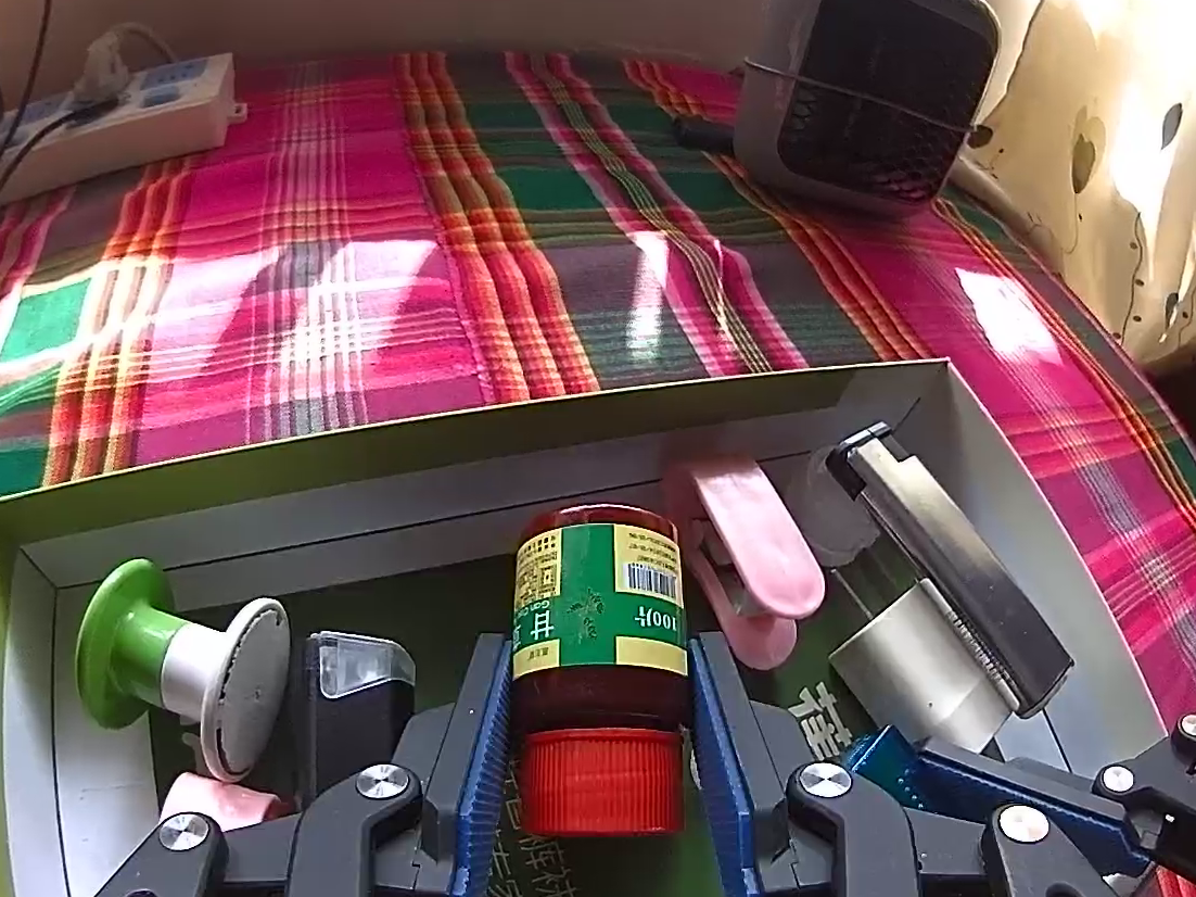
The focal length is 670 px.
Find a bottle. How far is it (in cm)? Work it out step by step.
Position in the image: (599, 622)
Opposite edges: (513, 671), (688, 668)
Size in the image = √((688 - 513)² + (671 - 668)²) = 175 px
True size ≈ 2.9 cm
Depth = focal length · true size / size in the image = 670 · 2.9 / 175 = 11.1 cm
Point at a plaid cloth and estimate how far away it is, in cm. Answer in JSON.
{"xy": [412, 235], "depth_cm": 22.0}
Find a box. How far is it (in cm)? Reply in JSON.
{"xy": [382, 529], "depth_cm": 14.0}
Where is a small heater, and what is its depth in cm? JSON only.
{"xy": [865, 83], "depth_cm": 24.1}
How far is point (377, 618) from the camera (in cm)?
13.5
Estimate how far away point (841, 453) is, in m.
0.150
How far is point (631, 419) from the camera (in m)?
0.144
